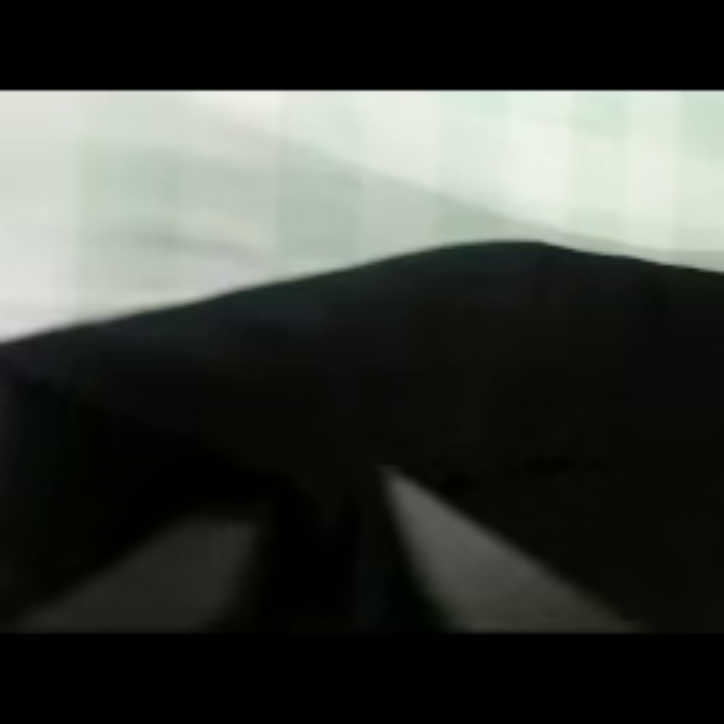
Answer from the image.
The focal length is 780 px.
Prompt: Tell me: the spot at (x=159, y=130) or the spot at (x=702, y=143), which is nearer the camera? Tell me briefly.
Response: Going with the spot at (x=159, y=130).

Prompt: Estimate the distance that separates the spot at (x=192, y=124) and the spot at (x=719, y=153). Use cm. Tell me briefly.
Response: 30.3 cm

Prompt: From where this photo was taken, how far away is the spot at (x=509, y=127), in cm? Tell me briefly.
Response: About 36.8 cm.

Prompt: Which one is less deep in the scene, the spot at (x=202, y=182) or the spot at (x=722, y=172)? Tell me briefly.
Response: The spot at (x=202, y=182) is in front.

